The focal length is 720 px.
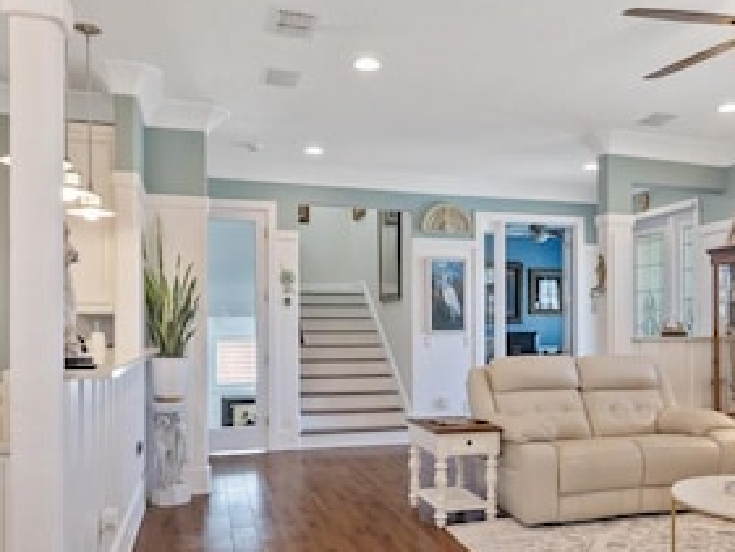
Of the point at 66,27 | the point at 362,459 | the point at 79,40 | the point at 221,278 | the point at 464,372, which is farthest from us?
the point at 221,278

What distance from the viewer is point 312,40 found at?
14.4 feet

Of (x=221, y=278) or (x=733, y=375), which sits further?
(x=221, y=278)

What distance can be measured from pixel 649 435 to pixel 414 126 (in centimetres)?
316

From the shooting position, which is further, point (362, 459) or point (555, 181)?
point (555, 181)

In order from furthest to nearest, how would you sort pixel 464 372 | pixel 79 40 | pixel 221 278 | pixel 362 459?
pixel 221 278 > pixel 464 372 > pixel 362 459 > pixel 79 40

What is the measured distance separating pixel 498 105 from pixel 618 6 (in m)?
1.80

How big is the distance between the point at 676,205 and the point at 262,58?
4.51m

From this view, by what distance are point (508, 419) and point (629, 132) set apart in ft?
9.67

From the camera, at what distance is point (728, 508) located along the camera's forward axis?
2752mm

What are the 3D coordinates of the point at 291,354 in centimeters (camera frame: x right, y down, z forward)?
(-73, 83, 751)

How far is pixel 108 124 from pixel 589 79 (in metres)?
3.30

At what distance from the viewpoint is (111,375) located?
10.8 feet

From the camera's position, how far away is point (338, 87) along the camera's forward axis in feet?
17.0

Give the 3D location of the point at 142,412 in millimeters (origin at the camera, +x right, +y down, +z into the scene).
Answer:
(-1464, 928, 4958)

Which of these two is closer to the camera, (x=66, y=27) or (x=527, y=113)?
(x=66, y=27)

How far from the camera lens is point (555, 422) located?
4618 millimetres

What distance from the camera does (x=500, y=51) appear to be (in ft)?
14.4

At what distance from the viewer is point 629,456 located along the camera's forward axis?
14.1ft

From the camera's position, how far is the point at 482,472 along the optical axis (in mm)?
5354

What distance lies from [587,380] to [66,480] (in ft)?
11.9

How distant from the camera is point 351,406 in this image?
26.9ft

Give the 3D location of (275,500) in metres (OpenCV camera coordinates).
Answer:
(-0.64, 1.65, 5.21)
